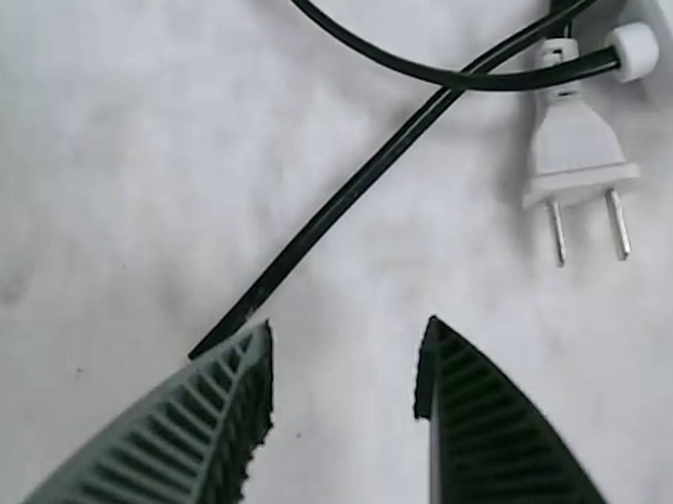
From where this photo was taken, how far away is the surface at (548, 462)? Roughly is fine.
9 centimeters
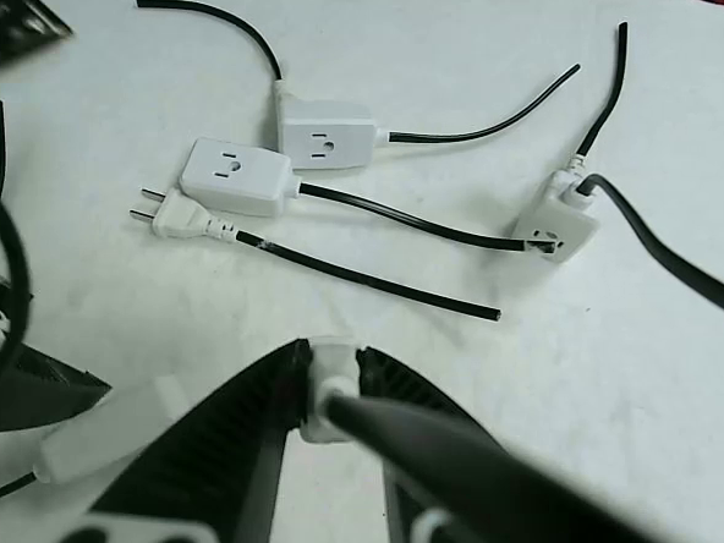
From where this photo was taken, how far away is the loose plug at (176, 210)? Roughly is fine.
26 centimeters
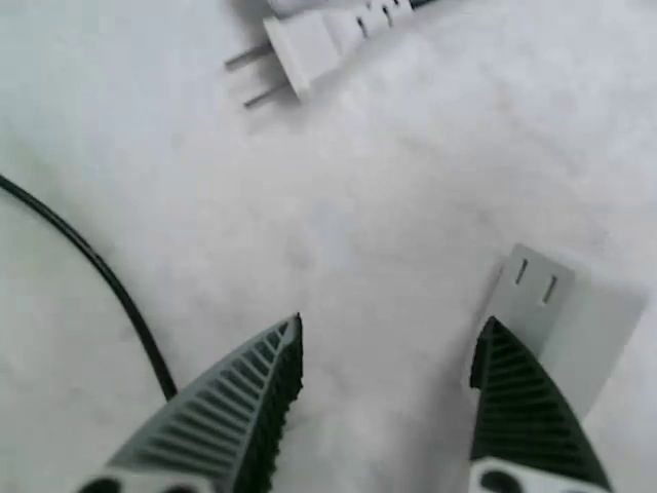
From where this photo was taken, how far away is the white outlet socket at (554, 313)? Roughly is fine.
11 centimeters
